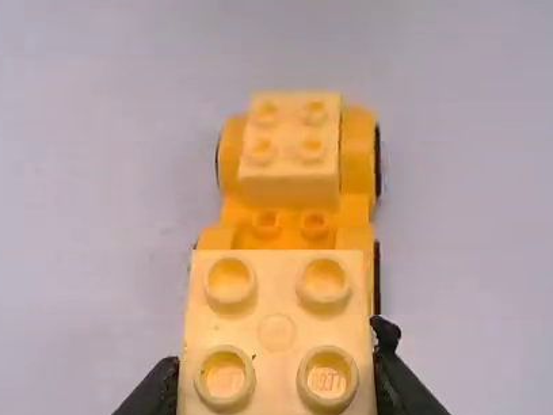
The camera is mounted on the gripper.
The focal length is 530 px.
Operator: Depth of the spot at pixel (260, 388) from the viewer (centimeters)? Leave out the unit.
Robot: 8
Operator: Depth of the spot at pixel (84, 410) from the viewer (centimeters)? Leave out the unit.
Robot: 18
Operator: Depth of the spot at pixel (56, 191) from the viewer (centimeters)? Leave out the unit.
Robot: 23
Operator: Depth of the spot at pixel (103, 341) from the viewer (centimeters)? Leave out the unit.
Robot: 19
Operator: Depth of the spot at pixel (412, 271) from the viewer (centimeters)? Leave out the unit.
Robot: 19
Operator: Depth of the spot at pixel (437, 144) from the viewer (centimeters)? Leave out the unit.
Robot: 21
